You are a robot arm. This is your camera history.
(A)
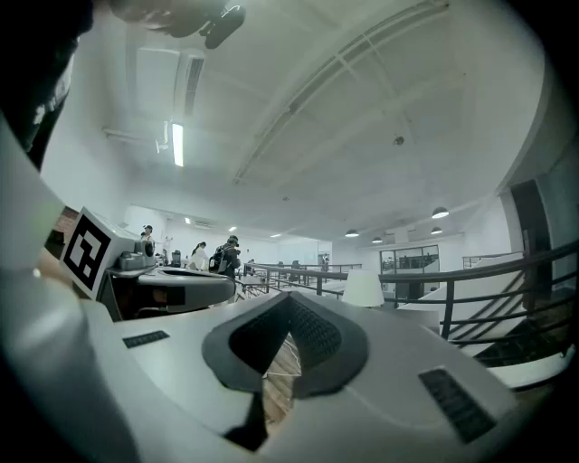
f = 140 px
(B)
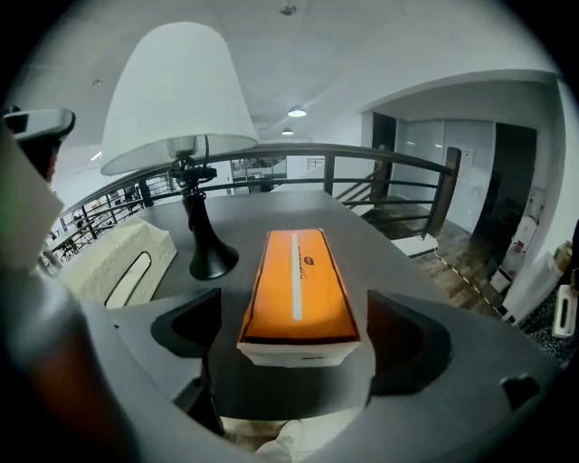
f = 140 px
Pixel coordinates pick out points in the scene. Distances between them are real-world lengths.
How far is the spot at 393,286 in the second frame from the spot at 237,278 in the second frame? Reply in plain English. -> Straight-line distance, the spot at 393,286 in the second frame to the spot at 237,278 in the second frame: 26 cm.
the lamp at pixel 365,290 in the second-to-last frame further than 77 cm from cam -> no
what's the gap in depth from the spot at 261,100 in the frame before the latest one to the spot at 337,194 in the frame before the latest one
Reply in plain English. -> The depth of the spot at 337,194 in the frame before the latest one minus the depth of the spot at 261,100 in the frame before the latest one comes out to 292 cm.
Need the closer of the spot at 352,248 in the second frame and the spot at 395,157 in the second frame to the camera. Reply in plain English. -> Comparing the spot at 352,248 in the second frame and the spot at 395,157 in the second frame, the smaller distance from the camera belongs to the spot at 352,248 in the second frame.
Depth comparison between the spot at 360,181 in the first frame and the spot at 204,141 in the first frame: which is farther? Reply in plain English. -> Seen from the camera, of the spot at 360,181 in the first frame and the spot at 204,141 in the first frame the further one is the spot at 360,181 in the first frame.
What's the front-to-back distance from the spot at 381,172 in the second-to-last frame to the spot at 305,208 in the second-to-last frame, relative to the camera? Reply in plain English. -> Compared with the spot at 381,172 in the second-to-last frame, the spot at 305,208 in the second-to-last frame is farther from the lens by 175 cm.
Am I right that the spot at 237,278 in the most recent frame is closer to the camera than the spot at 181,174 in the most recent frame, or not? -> no
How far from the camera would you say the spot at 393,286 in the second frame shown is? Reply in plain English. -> The distance between the camera and the spot at 393,286 in the second frame shown comes out to 18 cm.
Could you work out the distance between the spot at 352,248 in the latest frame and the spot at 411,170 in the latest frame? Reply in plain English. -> The Euclidean distance from the spot at 352,248 in the latest frame to the spot at 411,170 in the latest frame measures 470 cm.
